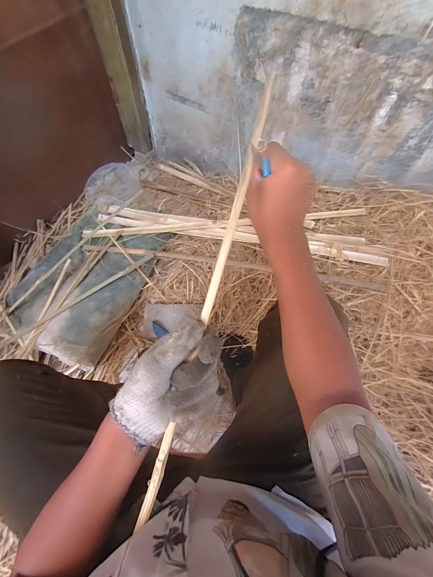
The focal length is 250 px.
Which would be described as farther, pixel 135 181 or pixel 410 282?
pixel 135 181

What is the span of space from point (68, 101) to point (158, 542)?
1.154 meters

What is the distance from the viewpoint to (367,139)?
69.1 cm

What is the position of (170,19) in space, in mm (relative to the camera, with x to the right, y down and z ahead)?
(-132, -769, 717)

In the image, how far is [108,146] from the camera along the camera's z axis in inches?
41.14

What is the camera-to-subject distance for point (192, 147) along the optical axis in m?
1.022

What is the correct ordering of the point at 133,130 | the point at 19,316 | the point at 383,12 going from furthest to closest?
the point at 133,130, the point at 19,316, the point at 383,12

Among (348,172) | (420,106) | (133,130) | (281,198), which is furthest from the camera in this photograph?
(133,130)

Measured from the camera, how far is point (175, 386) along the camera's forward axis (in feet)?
0.861

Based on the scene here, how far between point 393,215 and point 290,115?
0.420 meters

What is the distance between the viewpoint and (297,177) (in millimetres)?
284

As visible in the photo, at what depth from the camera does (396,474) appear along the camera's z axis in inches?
8.08

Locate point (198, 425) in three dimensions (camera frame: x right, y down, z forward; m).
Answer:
(-0.050, 0.385, 0.706)

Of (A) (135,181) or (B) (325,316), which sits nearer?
(B) (325,316)

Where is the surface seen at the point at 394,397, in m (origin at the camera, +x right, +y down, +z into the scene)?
(0.491, 0.301, 0.695)

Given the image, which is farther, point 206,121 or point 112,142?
point 112,142

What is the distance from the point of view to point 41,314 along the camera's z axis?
2.367ft

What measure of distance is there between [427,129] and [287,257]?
0.622 meters

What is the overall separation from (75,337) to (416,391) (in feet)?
3.128

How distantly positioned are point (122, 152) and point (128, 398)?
1.159 m

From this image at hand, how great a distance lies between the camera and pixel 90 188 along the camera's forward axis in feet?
3.401

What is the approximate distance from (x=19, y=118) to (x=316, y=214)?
0.944m

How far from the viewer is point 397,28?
51.4cm
